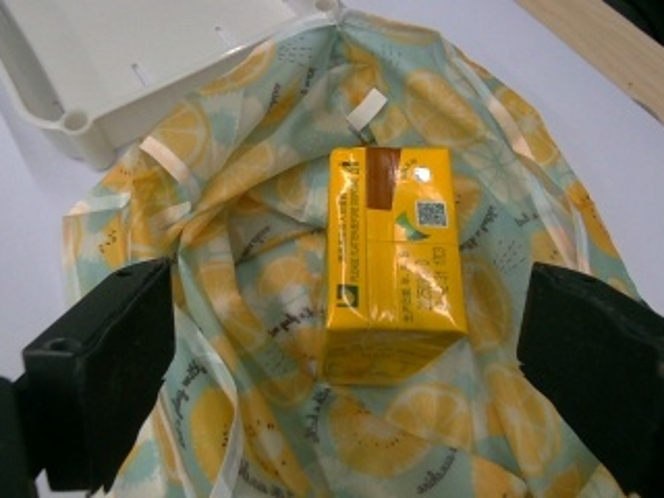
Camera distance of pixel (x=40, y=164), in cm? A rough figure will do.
26 cm
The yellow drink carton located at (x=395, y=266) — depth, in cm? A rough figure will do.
14 cm
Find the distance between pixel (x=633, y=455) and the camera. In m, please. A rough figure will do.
0.07 m
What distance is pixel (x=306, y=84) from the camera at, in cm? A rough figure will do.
23 cm
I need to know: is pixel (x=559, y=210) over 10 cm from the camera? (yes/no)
yes
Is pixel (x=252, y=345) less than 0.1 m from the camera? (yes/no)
no
